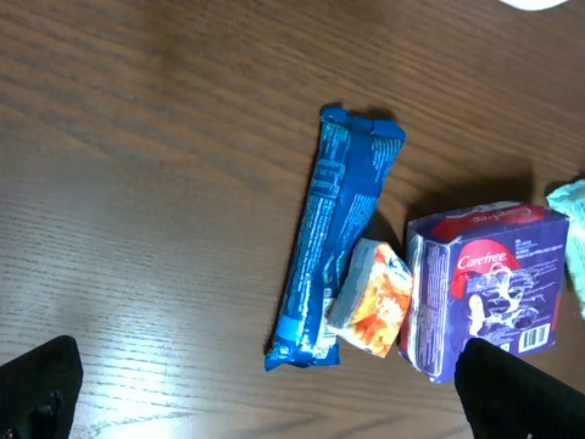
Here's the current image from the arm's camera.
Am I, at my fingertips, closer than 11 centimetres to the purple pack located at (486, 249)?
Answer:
No
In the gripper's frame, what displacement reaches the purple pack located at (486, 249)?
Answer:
Right by 15.7 centimetres, down by 6.9 centimetres and forward by 17.1 centimetres
